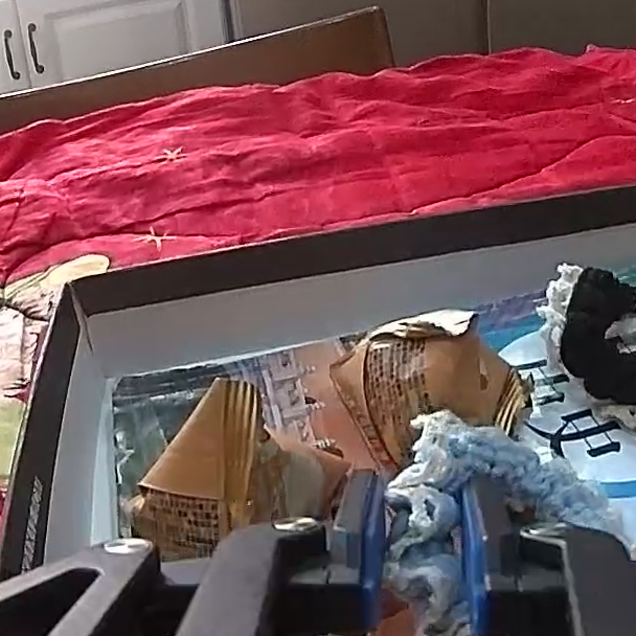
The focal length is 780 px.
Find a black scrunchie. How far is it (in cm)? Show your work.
Location: (613, 371)
Edges: (588, 268), (619, 403)
Span in the image = √((619 − 588)² + (403 − 268)²) = 139 px
Real span ≈ 4.0 cm
Depth = focal length × real span / span in the image = 780 × 4.0 / 139 = 22.4 cm
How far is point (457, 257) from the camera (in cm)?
26.7
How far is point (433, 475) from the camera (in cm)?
14.7
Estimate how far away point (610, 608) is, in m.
0.08
